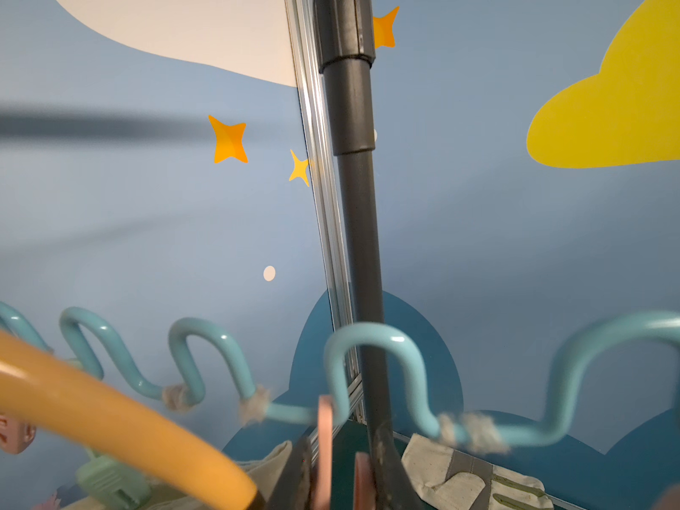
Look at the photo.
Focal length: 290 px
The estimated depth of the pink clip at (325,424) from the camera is 0.084 m.
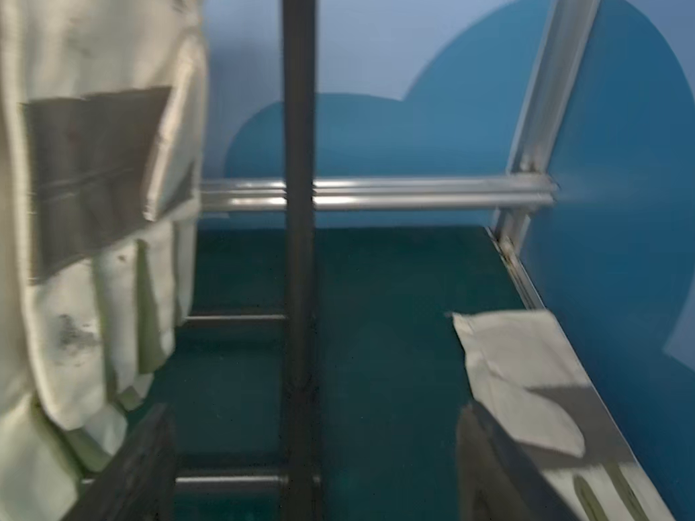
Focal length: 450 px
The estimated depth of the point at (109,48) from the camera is 0.193 m.
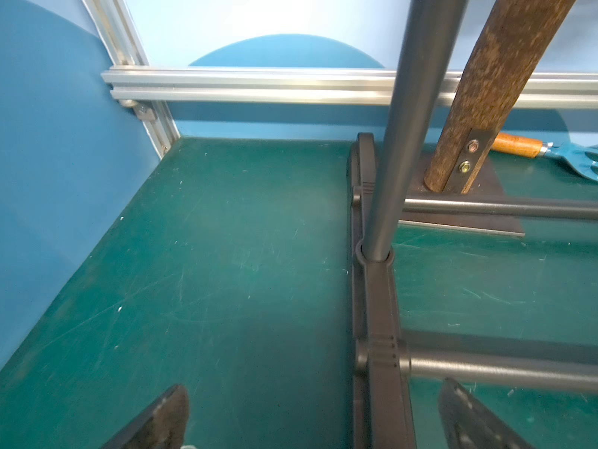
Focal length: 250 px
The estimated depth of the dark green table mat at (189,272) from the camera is 0.243 m.
